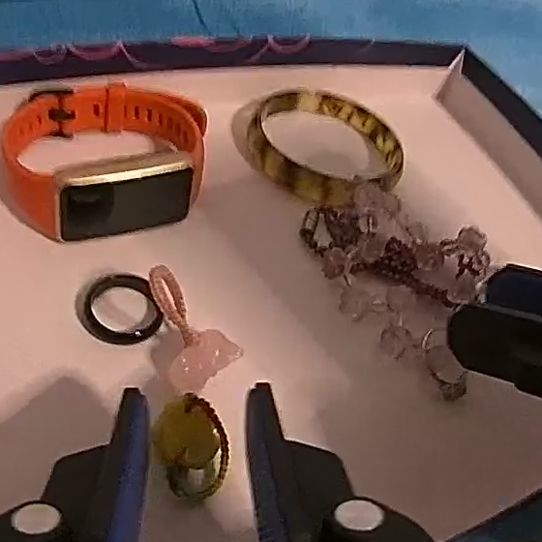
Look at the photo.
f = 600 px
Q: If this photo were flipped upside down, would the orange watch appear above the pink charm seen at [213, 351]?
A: no
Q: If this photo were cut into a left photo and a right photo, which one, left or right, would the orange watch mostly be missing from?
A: right
